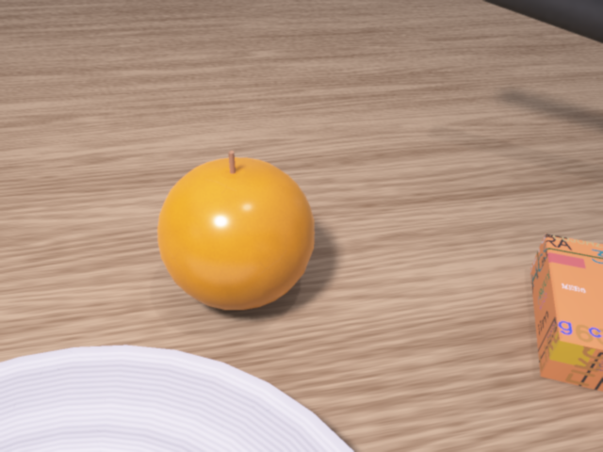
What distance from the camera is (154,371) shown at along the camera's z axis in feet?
0.650

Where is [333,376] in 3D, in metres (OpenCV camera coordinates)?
(0.014, 0.066, 0.217)

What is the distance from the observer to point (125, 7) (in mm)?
663

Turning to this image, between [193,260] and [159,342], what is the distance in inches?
1.99

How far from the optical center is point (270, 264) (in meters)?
0.210

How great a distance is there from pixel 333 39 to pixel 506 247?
0.377 m

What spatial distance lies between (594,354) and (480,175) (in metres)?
0.171

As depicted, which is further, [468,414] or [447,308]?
[447,308]

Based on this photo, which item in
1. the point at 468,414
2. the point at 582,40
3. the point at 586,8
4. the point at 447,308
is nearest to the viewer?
the point at 468,414

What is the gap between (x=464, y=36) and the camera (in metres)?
0.591

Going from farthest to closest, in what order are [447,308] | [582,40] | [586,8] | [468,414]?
[582,40]
[586,8]
[447,308]
[468,414]

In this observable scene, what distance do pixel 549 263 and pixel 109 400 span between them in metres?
0.206

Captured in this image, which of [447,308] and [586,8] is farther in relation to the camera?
[586,8]

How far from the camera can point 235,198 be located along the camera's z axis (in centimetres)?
20.7

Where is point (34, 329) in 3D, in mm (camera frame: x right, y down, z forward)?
(-127, 49, 235)

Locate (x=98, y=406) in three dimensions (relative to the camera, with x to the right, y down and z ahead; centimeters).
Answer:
(-7.8, 7.0, 19.0)

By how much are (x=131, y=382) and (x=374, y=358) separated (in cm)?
10.5

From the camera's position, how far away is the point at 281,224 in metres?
0.210

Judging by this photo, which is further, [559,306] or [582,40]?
[582,40]

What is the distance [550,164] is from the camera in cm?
36.2

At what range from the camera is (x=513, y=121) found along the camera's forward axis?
41.5 cm

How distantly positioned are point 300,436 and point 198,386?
1.77 inches

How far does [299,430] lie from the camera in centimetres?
17.9
